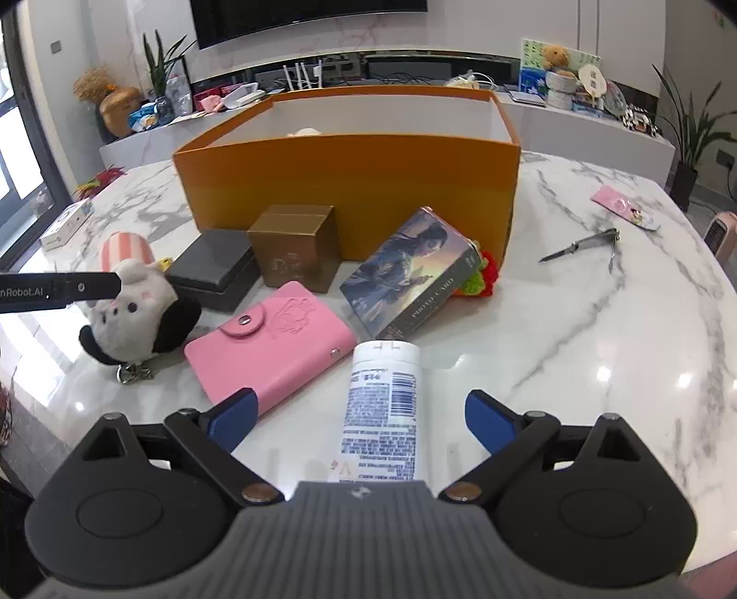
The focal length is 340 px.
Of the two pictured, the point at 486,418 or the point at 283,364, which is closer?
the point at 486,418

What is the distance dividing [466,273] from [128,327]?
9.29 inches

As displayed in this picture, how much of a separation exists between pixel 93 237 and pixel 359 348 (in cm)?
51.1

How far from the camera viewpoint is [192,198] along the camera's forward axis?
291 mm

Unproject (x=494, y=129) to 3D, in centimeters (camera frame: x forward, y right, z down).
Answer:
(31.0, 14.0, -19.1)

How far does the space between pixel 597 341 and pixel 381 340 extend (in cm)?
16.7

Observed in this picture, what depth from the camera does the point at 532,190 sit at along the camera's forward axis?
382 millimetres

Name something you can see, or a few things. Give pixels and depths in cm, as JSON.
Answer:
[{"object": "dark grey box", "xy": [217, 272], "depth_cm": 25.9}, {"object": "pink card", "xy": [622, 203], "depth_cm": 35.2}, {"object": "folding knife", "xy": [581, 244], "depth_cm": 29.2}, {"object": "gold box", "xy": [295, 244], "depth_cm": 24.7}, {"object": "white tube", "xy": [383, 406], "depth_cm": 17.8}, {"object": "photo card box", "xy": [410, 272], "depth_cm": 22.1}]

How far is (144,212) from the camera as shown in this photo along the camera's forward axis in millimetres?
453

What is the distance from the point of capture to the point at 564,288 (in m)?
0.26

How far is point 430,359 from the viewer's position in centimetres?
22.6

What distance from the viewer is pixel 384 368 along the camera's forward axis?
0.625 feet

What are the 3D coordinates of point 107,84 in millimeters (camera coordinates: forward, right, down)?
(1469, -1734, -1534)

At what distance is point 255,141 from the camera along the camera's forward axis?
23.5 centimetres

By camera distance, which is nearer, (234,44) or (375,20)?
(375,20)

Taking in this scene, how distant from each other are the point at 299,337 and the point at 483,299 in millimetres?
143

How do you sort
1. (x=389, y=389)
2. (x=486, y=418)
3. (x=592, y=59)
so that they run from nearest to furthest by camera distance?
(x=486, y=418)
(x=389, y=389)
(x=592, y=59)

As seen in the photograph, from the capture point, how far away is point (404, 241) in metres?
0.23
